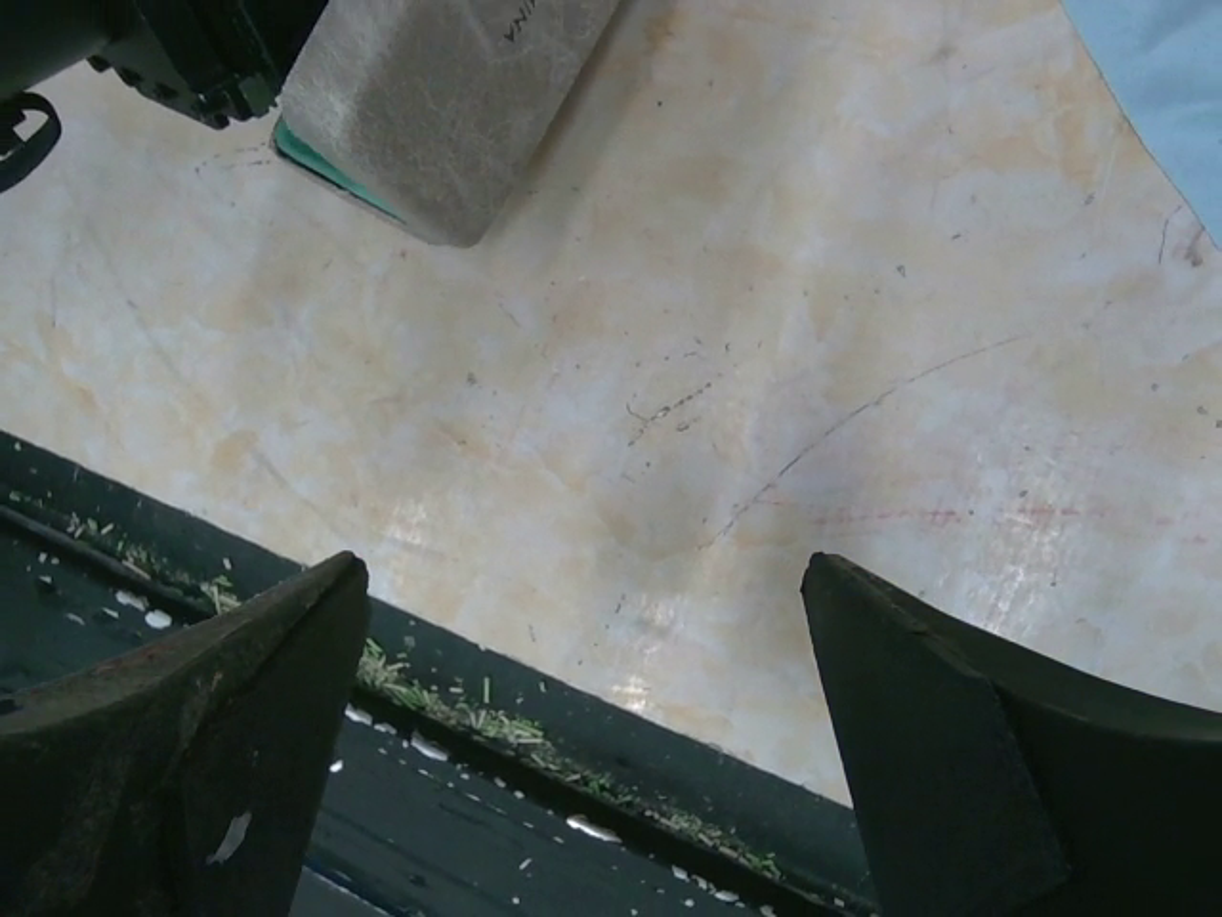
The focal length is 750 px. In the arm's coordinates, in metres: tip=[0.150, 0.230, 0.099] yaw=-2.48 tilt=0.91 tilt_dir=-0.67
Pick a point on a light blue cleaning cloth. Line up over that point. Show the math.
Light blue cleaning cloth: at (1156, 48)
Spot straight below the gripper: (678, 529)
Error right in the picture ≈ 0.127 m
Error up in the picture ≈ 0.129 m
Picture right, in the arm's axes = (cos(yaw), sin(yaw)) = (cos(-2.48), sin(-2.48)) = (-0.789, -0.614)
Picture up, in the arm's axes = (-sin(yaw), cos(yaw)) = (0.614, -0.789)
Move = error right × picture right + error up × picture up = 0.127 × (-0.789, -0.614) + 0.129 × (0.614, -0.789) = (-0.021, -0.180) m
Goal = tip + move = (0.150, 0.230) + (-0.021, -0.180) = (0.129, 0.050) m
Length of the move = √((-0.021)² + (-0.180)²) = 0.181 m
Lined up to begin with (within 0.02 m)? 0.181 ≥ 0.02, so no
